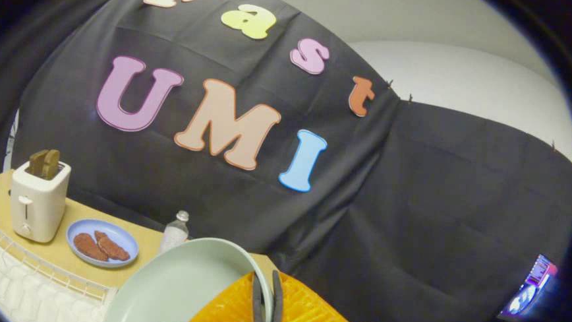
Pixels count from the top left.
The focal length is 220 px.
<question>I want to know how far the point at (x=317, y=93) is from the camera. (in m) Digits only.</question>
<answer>1.068</answer>
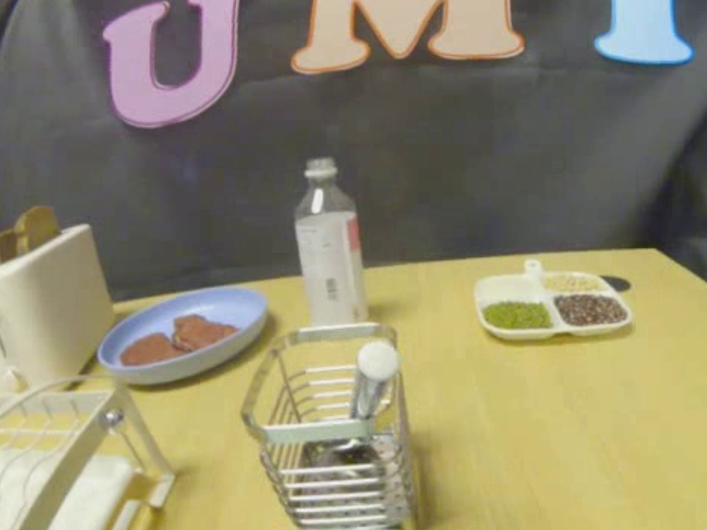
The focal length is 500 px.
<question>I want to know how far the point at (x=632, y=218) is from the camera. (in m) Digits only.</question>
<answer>0.753</answer>
